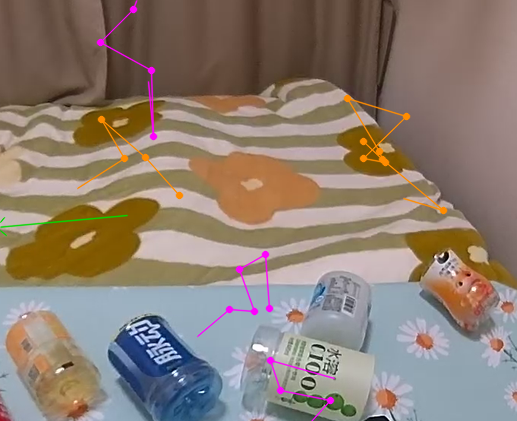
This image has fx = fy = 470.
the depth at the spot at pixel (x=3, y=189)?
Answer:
998 millimeters
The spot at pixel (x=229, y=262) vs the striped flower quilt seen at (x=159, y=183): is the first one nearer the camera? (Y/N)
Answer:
Y
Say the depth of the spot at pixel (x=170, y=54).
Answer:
1559 millimeters
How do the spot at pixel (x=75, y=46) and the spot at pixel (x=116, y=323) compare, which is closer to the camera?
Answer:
the spot at pixel (x=116, y=323)
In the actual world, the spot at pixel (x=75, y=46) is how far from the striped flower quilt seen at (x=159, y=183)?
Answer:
709 millimeters
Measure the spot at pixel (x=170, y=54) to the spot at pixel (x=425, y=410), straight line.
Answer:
1440 millimeters
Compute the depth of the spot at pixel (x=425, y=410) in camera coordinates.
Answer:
406 millimeters
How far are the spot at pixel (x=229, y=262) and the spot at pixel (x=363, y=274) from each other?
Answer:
243 millimeters
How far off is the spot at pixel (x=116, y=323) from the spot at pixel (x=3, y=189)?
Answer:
727 millimeters
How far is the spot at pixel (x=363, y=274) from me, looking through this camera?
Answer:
715 millimeters
